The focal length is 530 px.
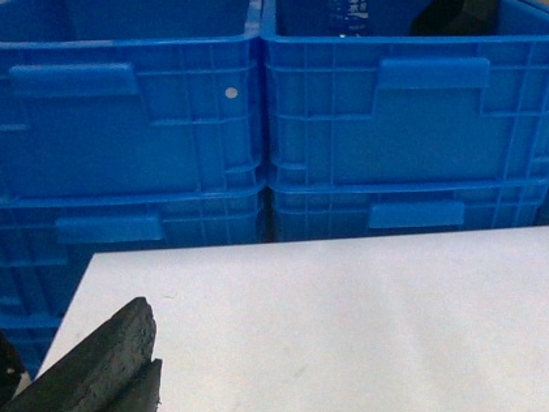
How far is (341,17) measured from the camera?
2.490 ft

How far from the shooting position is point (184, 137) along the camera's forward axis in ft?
1.668

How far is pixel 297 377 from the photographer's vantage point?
0.405m

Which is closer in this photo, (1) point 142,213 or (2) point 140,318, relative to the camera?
(2) point 140,318

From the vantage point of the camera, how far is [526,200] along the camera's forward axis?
0.558 meters

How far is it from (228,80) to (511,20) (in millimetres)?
377

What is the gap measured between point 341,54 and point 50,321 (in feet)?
1.435

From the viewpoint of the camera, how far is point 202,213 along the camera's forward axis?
0.551 m

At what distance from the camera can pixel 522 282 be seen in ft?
1.579

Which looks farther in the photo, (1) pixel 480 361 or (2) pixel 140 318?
(1) pixel 480 361

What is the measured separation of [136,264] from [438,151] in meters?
0.324

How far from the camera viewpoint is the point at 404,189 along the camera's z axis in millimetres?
540

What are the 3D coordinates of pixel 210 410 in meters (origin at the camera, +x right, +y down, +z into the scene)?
(-0.045, 0.146, 0.384)

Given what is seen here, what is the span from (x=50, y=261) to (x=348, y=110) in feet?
1.153

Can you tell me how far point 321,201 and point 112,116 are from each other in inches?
8.60

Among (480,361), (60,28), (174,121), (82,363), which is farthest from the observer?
(60,28)

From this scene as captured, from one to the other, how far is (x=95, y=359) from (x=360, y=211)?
0.488m

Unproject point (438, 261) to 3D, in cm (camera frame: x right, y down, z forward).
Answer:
(16.4, 5.6, 51.5)

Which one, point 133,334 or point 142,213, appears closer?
point 133,334

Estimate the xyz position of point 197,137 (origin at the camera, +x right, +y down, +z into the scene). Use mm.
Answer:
(-72, -65, 510)

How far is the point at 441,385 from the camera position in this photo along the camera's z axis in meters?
0.388

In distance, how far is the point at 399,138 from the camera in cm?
51.7

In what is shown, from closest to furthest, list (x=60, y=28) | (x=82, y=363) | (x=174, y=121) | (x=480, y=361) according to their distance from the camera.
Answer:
(x=82, y=363) < (x=480, y=361) < (x=174, y=121) < (x=60, y=28)
